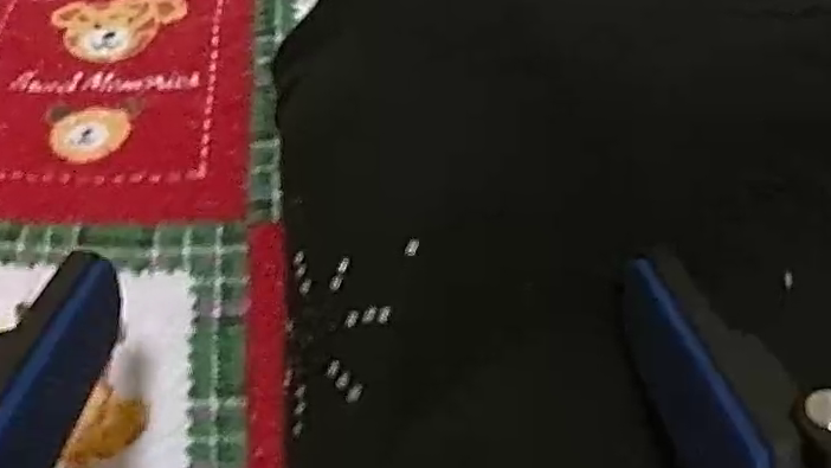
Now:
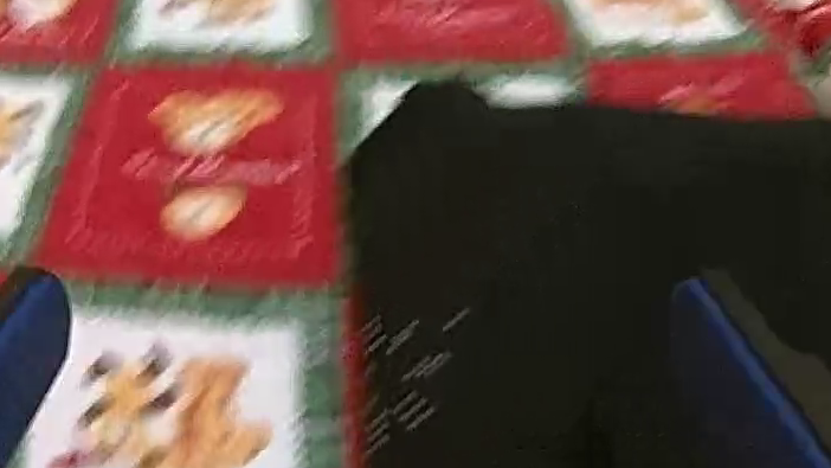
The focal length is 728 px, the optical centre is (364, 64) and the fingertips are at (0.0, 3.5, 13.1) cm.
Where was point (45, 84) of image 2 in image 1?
out of view
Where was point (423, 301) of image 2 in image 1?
[352, 234]
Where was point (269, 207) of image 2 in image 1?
[172, 119]
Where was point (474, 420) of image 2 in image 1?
[407, 394]
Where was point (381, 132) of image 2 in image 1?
[306, 23]
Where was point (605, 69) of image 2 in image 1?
out of view
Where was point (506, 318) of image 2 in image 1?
[453, 257]
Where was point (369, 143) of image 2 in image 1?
[295, 37]
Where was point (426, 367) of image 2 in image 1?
[355, 324]
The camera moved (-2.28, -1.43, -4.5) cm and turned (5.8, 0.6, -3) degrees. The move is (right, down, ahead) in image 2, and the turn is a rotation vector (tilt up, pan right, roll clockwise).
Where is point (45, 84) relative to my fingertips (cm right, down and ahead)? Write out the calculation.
Same point in image 1: out of view, so can't triangulate
Estimated depth ≈ 26.4 cm
Right of the camera ≈ -12.4 cm
Down from the camera ≈ 0.8 cm
From the fingertips = (right, down, depth) - fingertips = (-12.4, 0.8, 26.4) - (0.0, 3.5, 13.1) = (-12.4, -2.7, 13.3) cm
Between the fingers? no
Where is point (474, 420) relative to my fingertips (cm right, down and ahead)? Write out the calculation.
Same point in image 1: (407, 394)
Lens distortion: too large to triangulate
Estimated depth ≈ 15.9 cm
Right of the camera ≈ 2.6 cm
Down from the camera ≈ 8.6 cm
From the fingertips = (right, down, depth) - fingertips = (2.6, 8.6, 15.9) - (0.0, 3.5, 13.1) = (2.6, 5.1, 2.8) cm
Between the fingers? no
